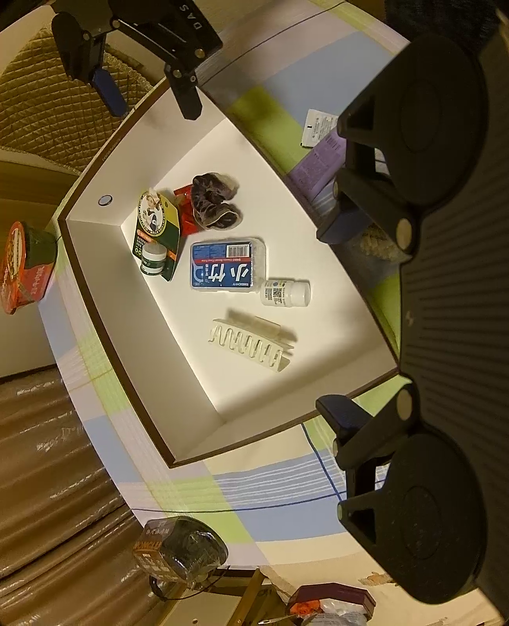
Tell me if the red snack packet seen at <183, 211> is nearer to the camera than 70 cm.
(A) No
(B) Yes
(B) Yes
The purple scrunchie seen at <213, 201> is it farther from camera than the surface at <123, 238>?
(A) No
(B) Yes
(A) No
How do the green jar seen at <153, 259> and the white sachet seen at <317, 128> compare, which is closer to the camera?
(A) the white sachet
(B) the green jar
(A) the white sachet
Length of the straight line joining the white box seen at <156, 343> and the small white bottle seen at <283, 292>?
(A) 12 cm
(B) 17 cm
(B) 17 cm
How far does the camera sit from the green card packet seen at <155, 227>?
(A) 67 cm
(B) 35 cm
(B) 35 cm
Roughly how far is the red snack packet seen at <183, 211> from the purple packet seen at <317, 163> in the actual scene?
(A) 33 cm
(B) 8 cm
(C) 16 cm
(C) 16 cm
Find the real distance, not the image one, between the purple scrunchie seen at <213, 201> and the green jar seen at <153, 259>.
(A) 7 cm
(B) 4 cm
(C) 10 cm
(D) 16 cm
(C) 10 cm
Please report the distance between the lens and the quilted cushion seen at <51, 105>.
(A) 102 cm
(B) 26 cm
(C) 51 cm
(C) 51 cm
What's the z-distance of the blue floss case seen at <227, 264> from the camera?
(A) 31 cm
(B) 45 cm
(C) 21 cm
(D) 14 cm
(A) 31 cm
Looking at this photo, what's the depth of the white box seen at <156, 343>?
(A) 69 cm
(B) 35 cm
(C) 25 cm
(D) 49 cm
(B) 35 cm
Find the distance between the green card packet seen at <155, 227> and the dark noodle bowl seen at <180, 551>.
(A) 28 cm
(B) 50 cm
(B) 50 cm
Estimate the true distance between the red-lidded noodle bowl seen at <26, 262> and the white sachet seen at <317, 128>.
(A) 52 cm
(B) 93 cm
(A) 52 cm
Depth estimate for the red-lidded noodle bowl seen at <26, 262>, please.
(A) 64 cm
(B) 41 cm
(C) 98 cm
(B) 41 cm
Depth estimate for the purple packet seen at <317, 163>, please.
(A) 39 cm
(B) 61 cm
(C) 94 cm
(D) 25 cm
(D) 25 cm
